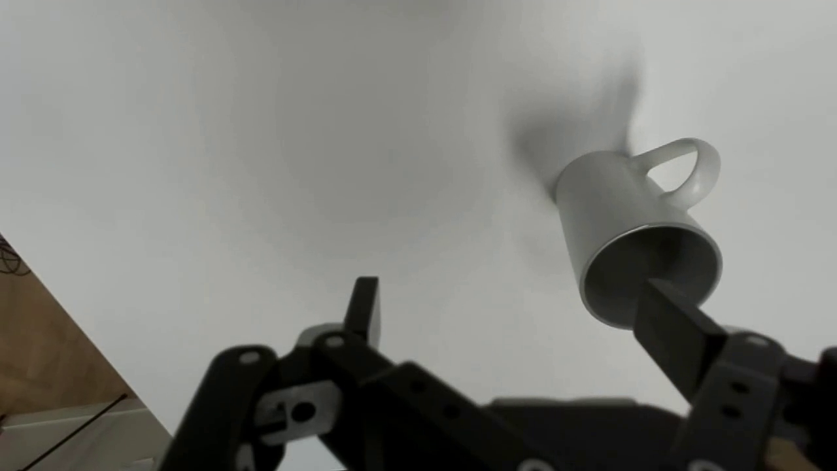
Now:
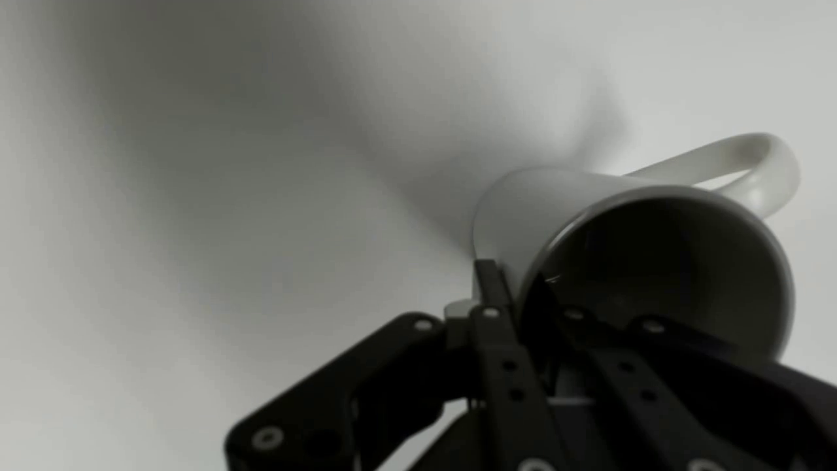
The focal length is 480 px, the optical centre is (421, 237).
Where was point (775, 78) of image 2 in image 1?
[777, 164]
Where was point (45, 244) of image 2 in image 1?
[287, 151]
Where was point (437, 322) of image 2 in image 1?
on the gripper
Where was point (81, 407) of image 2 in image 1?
[281, 250]
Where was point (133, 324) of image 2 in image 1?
[330, 210]
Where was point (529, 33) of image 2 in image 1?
[647, 102]
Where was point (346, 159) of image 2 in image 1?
[501, 147]
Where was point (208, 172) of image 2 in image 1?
[410, 134]
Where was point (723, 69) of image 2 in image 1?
[751, 151]
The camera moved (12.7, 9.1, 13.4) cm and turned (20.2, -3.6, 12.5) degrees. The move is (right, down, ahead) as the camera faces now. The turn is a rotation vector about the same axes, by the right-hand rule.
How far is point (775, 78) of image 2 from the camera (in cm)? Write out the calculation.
Same point in image 1: (777, 164)
Lens distortion: small
Without the rotation = (777, 164) rotated by (-20.2, 3.6, -12.5) degrees = (811, 252)
Disparity in y = 252 − 78 = 174 px
Pixels from centre = 252 − 237 = 15 px
Depth = (focal length × move down − pixels from centre × move ahead) ÷ disparity = (480 × 9.1 − 15 × 13.4) ÷ 174 = (4368 − 201) ÷ 174 = 4167 ÷ 174 = 23.9 cm
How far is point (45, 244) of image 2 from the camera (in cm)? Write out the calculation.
Same point in image 1: (287, 151)
Lens distortion: small
Without the rotation = (287, 151) rotated by (-20.2, 3.6, -12.5) degrees = (321, 349)
Disparity in x = 321 − 45 = 276 px
Pixels from centre = 321 − 421 = -100 px
Depth = (focal length × move right − pixels from centre × move ahead) ÷ disparity = (480 × 12.7 − (-100) × 13.4) ÷ 276 = (6096 − (-1340)) ÷ 276 = 7436 ÷ 276 = 26.9 cm
